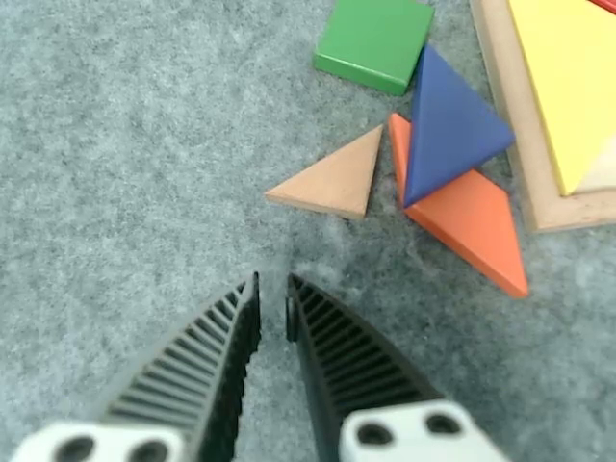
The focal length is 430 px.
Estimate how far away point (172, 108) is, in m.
0.169
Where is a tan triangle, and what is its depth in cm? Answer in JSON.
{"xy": [332, 182], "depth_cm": 14.7}
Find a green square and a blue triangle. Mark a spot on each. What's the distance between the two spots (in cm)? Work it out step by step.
Green square: at (375, 40), depth ~ 15.7 cm
Blue triangle: at (448, 126), depth ~ 14.4 cm
Gap in the image plane ~ 4.0 cm
Depth gap = 15.7 - 14.4 = 1.3 cm
Distance = sqrt(gap in the image plane**2 + depth gap**2) = sqrt(4.0**2 + 1.3**2) = 4.2 cm
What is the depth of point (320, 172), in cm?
14.9
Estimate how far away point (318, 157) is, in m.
0.161
